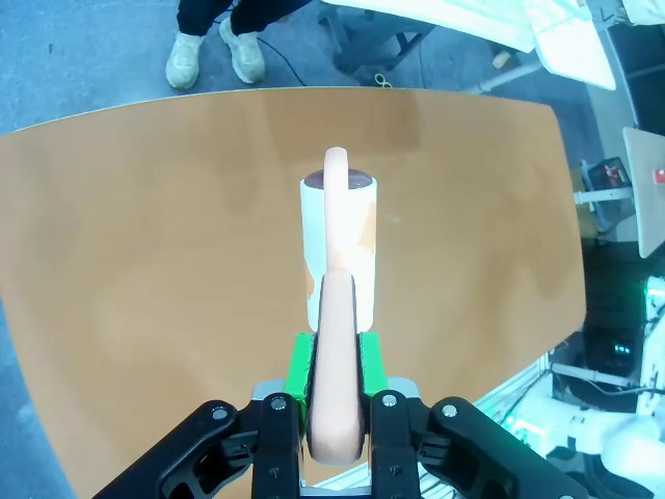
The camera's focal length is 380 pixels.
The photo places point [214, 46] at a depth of 1.200 m.
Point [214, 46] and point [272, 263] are 1.111 m apart.
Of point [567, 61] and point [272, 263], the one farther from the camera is point [567, 61].
